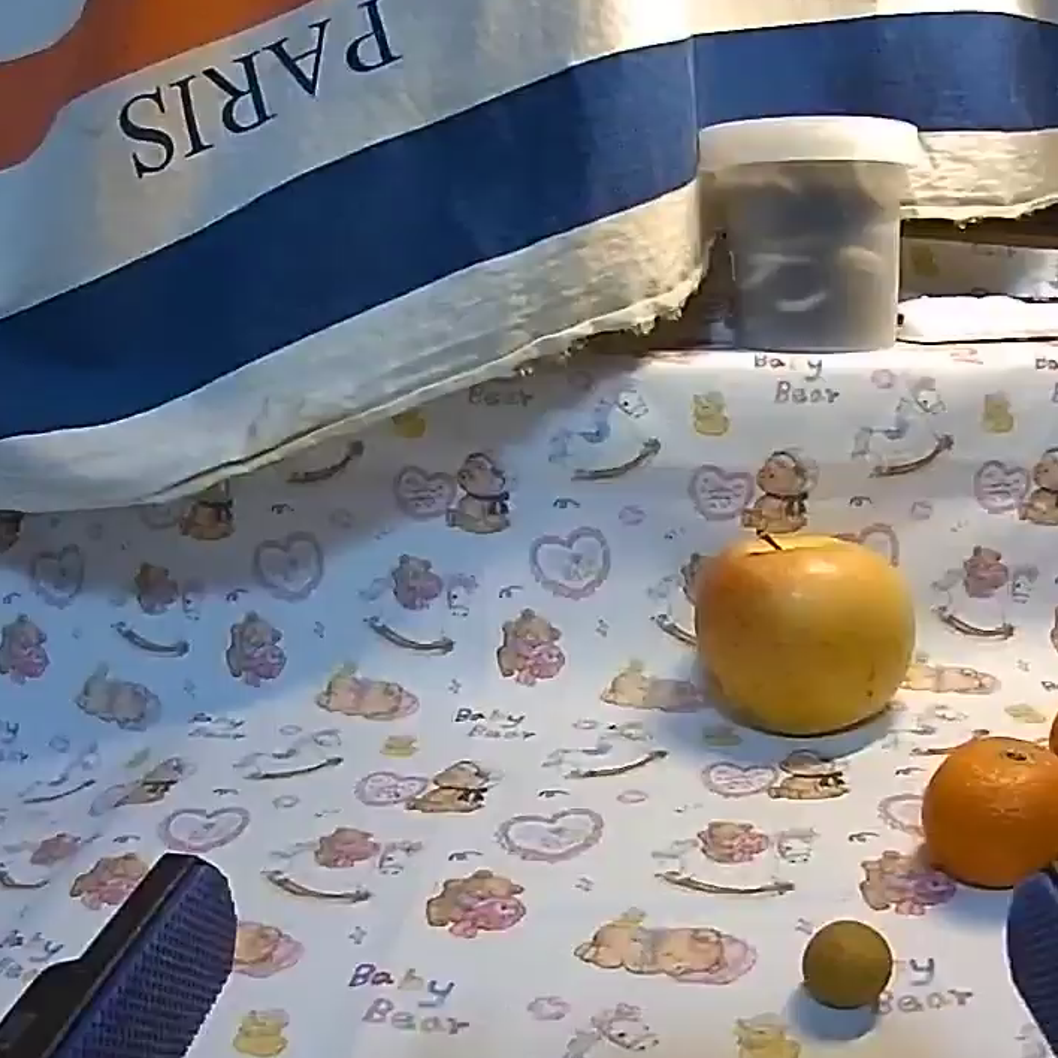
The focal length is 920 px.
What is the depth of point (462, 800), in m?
0.33
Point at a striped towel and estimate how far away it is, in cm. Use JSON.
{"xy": [319, 94], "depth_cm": 32.0}
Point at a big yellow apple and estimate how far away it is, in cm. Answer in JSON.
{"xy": [804, 629], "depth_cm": 33.1}
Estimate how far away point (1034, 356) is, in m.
0.38
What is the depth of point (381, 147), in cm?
32.7
